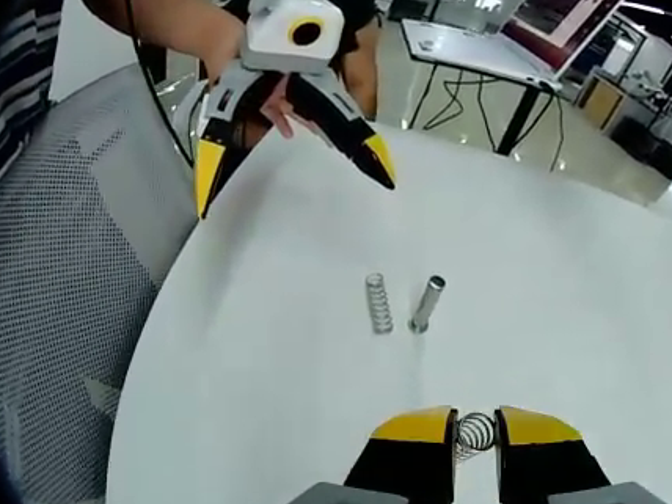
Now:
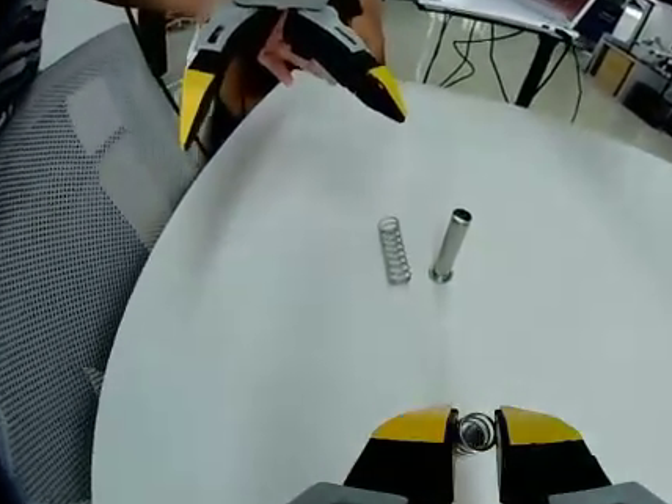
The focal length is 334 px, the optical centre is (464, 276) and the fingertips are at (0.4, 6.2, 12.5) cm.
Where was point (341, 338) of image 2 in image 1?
[333, 377]
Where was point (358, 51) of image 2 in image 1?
[354, 118]
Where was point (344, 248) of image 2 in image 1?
[336, 299]
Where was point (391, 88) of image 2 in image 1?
[384, 158]
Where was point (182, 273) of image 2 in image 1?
[190, 314]
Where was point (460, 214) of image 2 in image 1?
[436, 280]
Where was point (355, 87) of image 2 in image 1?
[351, 152]
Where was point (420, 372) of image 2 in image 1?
[399, 405]
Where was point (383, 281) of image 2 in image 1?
[368, 329]
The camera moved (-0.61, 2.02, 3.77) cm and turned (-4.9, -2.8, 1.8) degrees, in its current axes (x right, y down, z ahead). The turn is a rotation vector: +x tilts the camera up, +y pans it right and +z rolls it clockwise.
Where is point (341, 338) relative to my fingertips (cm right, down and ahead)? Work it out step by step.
In image 1: (333, 377)
Lens distortion: too large to triangulate
Depth by eye ~ 18.3 cm
Right of the camera ~ -7.2 cm
Down from the camera ~ 3.6 cm
Offset = (right, down, depth) - fingertips = (-7.2, 3.6, 18.3) - (0.4, 6.2, 12.5) = (-7.6, -2.6, 5.8) cm
Would closing now pinch that exact spot? no
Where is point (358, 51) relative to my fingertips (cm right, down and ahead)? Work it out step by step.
In image 1: (354, 118)
Lens distortion: too large to triangulate
Depth by eye ~ 19.9 cm
Right of the camera ~ -7.9 cm
Down from the camera ~ -16.8 cm
Offset = (right, down, depth) - fingertips = (-7.9, -16.8, 19.9) - (0.4, 6.2, 12.5) = (-8.3, -23.0, 7.4) cm
Would closing now pinch that exact spot? no
